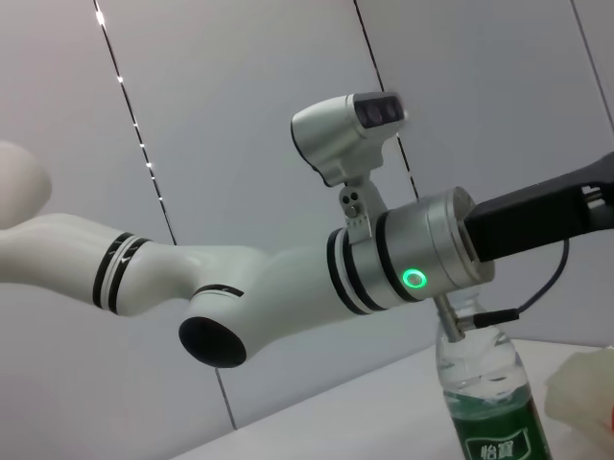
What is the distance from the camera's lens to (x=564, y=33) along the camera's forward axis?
24.62 inches

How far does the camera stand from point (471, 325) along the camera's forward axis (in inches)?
15.95

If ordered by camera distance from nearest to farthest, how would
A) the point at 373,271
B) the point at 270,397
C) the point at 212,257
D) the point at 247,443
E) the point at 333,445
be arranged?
the point at 373,271 < the point at 212,257 < the point at 333,445 < the point at 247,443 < the point at 270,397

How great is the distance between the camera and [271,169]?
919 millimetres

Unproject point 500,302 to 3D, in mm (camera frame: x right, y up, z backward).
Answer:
(277, -105, -865)

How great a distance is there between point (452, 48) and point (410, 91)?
126 millimetres

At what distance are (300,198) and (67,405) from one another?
0.449m

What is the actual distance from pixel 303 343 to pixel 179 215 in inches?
10.80

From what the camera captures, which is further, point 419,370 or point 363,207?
point 419,370

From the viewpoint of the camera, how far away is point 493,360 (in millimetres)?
400

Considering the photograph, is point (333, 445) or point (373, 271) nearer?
point (373, 271)

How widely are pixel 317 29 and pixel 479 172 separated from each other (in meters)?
0.368

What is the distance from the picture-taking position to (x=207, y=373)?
0.864 metres

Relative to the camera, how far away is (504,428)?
1.292 ft

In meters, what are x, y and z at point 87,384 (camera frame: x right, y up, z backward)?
(-0.315, -0.215, -0.819)

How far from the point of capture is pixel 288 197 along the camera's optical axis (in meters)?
0.921

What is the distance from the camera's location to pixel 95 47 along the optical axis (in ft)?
2.848

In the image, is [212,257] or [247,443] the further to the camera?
[247,443]

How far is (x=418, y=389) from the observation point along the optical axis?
76.5cm

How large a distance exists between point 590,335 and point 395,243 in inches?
18.37

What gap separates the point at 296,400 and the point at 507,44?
1.900 feet

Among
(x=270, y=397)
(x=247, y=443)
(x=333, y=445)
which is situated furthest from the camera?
(x=270, y=397)

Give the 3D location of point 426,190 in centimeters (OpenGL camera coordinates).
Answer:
(18.5, 6.8, -95.3)
